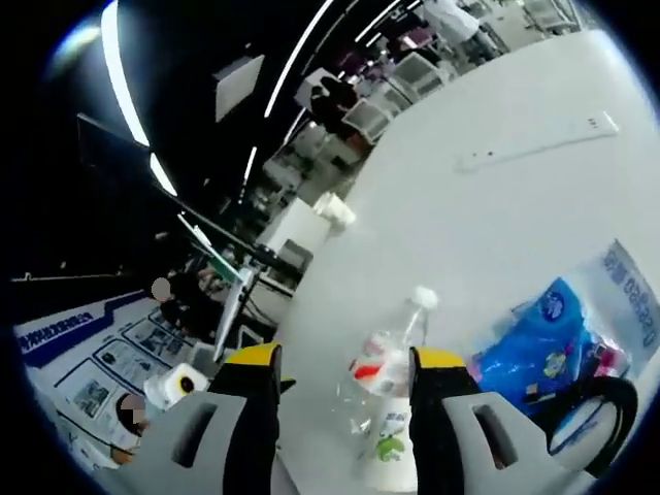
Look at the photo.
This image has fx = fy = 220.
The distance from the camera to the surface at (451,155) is 14.0 in.
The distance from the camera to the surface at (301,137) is 164.2 in.
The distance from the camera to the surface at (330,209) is 21.1 in.
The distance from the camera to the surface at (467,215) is 10.1 in.
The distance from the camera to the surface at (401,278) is 11.9 in.
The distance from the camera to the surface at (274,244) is 74.0 in.
